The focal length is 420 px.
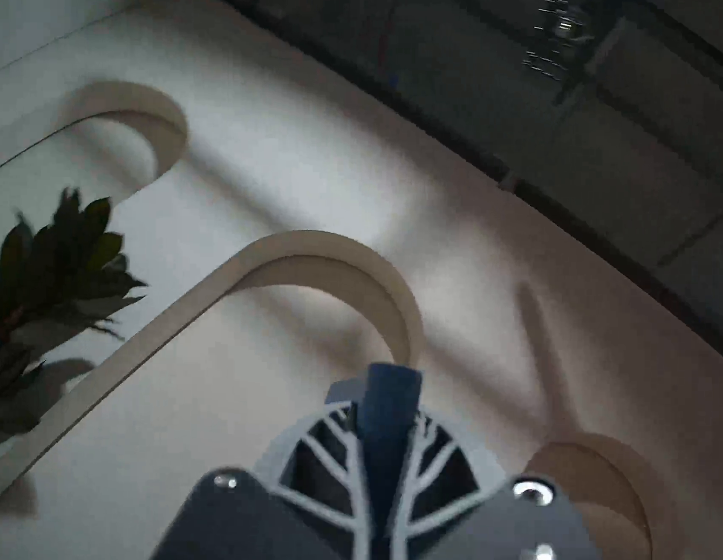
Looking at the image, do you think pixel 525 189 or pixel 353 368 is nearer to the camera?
pixel 353 368

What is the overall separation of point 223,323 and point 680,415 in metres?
1.933

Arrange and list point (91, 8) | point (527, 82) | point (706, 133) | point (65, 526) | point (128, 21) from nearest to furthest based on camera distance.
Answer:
point (65, 526), point (706, 133), point (527, 82), point (91, 8), point (128, 21)

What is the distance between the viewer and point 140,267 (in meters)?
1.436

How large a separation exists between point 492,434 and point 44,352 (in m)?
1.494

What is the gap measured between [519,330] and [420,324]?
0.411 meters

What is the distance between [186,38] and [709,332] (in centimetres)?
313.3

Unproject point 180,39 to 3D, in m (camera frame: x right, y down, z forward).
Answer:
(-0.997, -1.313, 2.144)

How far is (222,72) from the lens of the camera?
2068 millimetres

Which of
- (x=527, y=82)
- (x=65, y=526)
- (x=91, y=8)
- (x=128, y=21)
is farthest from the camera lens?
(x=128, y=21)

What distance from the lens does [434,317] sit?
1572 mm

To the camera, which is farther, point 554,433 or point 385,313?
point 385,313

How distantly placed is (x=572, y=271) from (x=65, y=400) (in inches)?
80.45

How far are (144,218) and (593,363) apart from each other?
1.862m

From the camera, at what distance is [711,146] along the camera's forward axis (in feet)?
4.455

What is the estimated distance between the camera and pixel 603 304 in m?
1.776

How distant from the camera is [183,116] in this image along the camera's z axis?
1872mm

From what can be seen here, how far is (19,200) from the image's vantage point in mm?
1676

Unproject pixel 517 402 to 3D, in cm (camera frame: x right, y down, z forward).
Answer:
(56.7, 44.5, 145.7)

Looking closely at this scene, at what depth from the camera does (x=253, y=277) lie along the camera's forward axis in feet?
5.658

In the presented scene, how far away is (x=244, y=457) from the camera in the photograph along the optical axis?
1.367m

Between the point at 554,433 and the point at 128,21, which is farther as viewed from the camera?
the point at 128,21

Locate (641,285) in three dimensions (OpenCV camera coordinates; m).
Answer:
(1.378, 0.026, 1.901)
